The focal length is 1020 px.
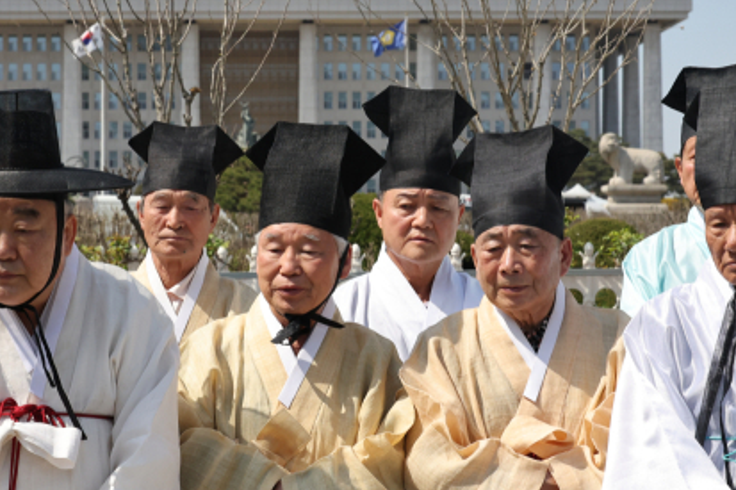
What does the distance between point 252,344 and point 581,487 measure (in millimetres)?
1140

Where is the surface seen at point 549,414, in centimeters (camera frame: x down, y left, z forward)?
(55, -58, 335)

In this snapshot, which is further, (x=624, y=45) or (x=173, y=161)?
(x=624, y=45)

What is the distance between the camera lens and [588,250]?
12417 millimetres

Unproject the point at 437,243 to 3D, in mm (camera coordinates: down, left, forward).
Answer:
(-7, -282, 4223)

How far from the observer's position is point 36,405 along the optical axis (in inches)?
113

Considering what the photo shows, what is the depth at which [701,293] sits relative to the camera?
3.31 m

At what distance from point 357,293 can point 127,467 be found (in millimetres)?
1850

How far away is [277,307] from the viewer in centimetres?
339

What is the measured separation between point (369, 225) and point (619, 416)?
37.2ft

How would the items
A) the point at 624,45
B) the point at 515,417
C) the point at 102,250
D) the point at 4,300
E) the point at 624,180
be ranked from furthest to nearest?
the point at 624,45, the point at 624,180, the point at 102,250, the point at 515,417, the point at 4,300

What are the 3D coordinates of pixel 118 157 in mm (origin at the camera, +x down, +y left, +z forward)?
(-5258, 14988, 60720)

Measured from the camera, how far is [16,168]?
9.40ft

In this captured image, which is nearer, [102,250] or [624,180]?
[102,250]

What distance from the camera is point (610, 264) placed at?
518 inches

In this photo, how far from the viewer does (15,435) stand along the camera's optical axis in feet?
9.23

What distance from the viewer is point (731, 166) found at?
3119 millimetres

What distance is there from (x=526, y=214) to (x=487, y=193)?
161mm

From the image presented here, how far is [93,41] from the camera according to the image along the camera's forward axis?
17.0 meters

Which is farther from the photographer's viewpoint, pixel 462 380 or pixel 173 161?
pixel 173 161

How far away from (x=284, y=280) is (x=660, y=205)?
2270 centimetres

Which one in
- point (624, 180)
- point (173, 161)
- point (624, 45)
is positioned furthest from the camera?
point (624, 45)

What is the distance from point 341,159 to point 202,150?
34.6 inches
